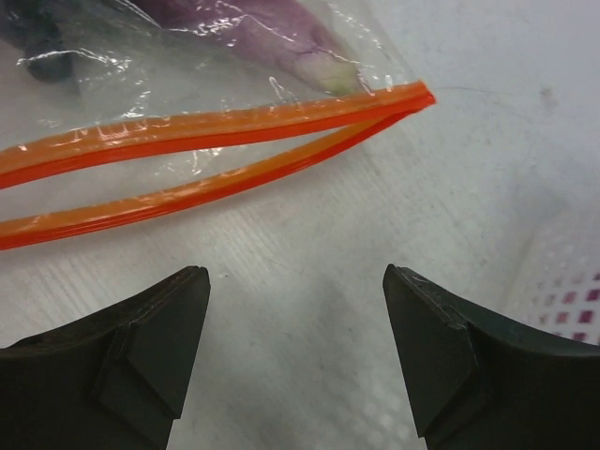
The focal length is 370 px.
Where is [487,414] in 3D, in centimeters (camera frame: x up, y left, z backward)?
(-3.7, -3.7, -7.1)

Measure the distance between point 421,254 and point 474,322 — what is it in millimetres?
137

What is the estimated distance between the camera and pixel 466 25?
25.3 cm

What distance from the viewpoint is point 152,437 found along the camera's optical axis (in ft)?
0.311

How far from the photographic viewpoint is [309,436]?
0.618ft

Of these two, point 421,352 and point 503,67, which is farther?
point 503,67

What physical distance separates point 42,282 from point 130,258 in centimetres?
3.9

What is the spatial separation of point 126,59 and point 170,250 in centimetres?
10.4

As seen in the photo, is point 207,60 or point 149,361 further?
point 207,60

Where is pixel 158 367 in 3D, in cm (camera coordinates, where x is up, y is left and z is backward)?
(-3.9, 3.8, -9.9)

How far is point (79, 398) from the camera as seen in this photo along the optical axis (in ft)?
0.210

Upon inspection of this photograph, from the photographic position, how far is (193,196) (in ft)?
0.595

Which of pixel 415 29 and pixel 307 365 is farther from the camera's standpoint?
pixel 415 29

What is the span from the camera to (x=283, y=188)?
20.4 centimetres

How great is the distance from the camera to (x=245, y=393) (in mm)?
184

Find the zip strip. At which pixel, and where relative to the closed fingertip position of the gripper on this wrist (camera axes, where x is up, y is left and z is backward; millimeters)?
[187, 131], offset (52, 37, 16)

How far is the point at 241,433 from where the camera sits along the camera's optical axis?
0.181 metres

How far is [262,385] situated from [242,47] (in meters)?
0.184
